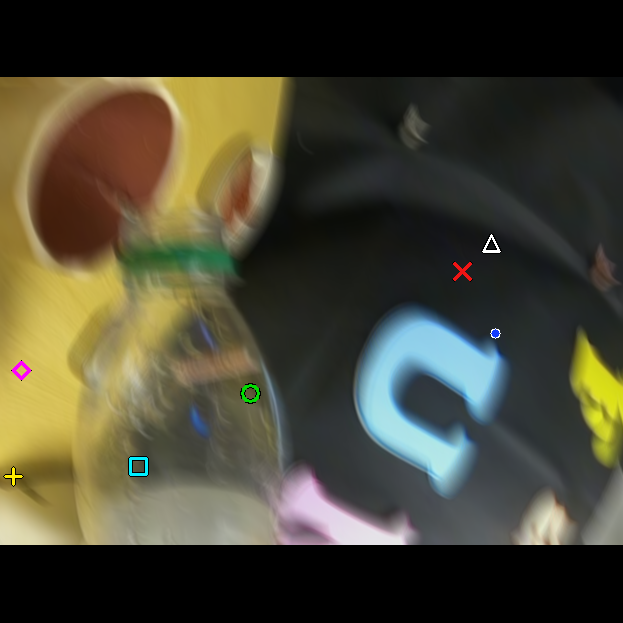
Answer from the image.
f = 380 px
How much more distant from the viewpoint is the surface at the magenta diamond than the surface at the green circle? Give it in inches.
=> Just about 5.7 inches.
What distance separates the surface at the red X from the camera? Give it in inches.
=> 31.9 inches from the camera.
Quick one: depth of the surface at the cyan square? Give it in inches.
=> The surface at the cyan square sits about 3.0 inches away.
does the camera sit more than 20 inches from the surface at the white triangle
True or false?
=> true
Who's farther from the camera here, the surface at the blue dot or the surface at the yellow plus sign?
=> I think the surface at the blue dot.
